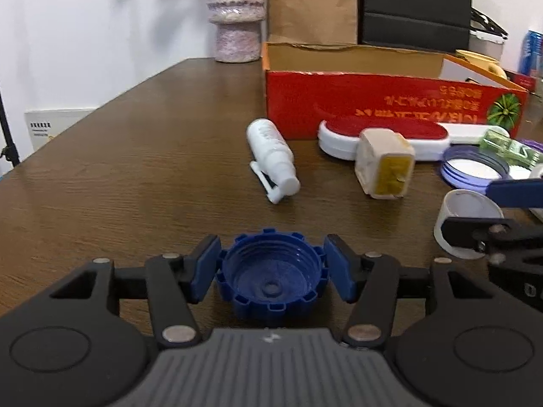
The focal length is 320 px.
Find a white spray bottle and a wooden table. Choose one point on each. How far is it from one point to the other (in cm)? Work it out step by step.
White spray bottle: at (272, 162), depth ≈ 23.5 cm
Wooden table: at (113, 186), depth ≈ 24.4 cm
Difference in the image plane ≈ 13.6 cm
Depth difference = 24.4 − 23.5 = 0.9 cm
Distance = √(difference in the image plane² + depth difference²) = √(13.6² + 0.9²) = 13.6 cm
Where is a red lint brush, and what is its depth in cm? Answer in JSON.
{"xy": [342, 127], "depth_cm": 27.5}
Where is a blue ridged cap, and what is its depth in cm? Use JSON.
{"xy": [271, 283], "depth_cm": 13.7}
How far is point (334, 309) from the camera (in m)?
0.143
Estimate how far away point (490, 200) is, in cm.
17.5
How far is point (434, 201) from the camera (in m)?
0.222
